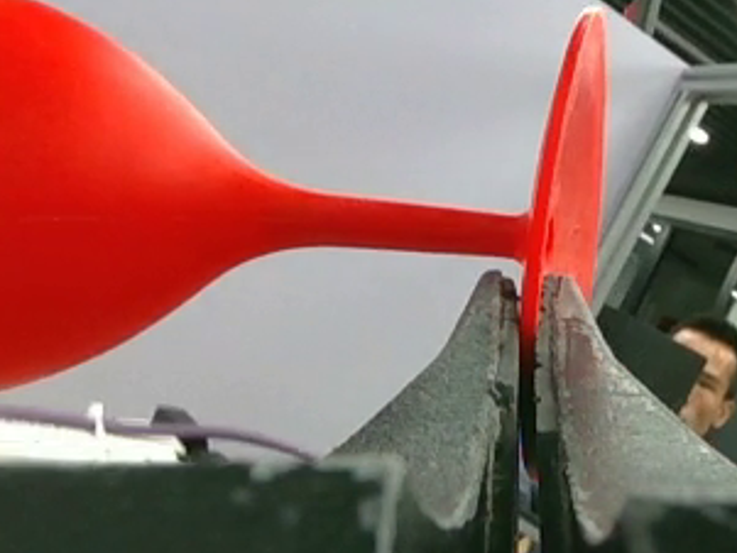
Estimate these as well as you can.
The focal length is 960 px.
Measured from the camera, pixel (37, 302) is 15.3 cm away.
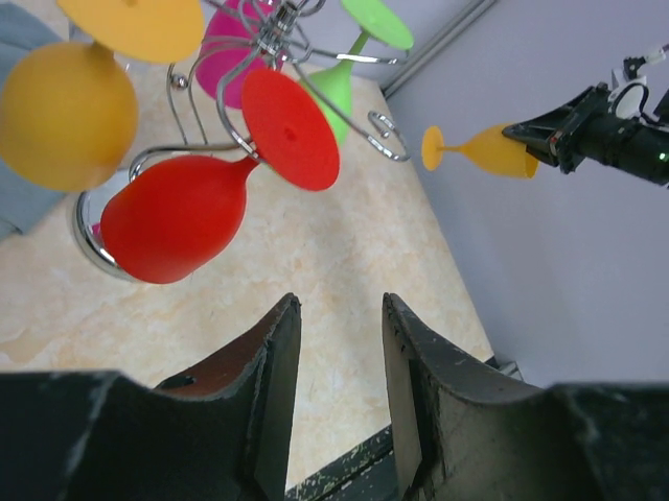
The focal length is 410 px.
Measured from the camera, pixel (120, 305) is 45.0 cm away.
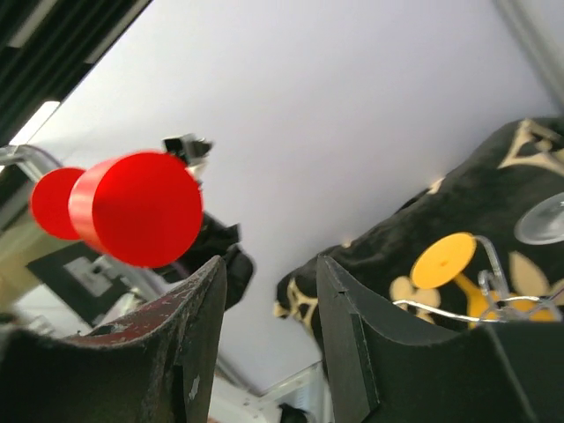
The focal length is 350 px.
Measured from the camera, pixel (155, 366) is 6.0 cm away.
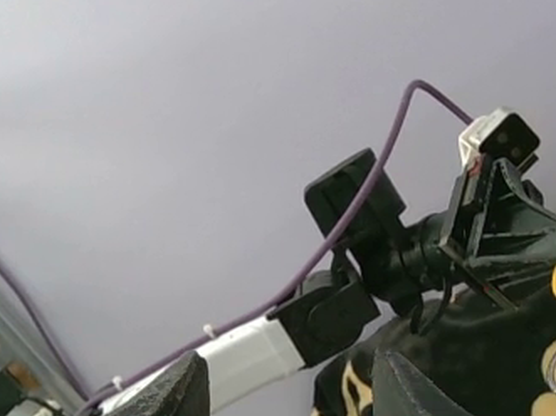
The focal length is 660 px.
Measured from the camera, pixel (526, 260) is 41.5 cm away.
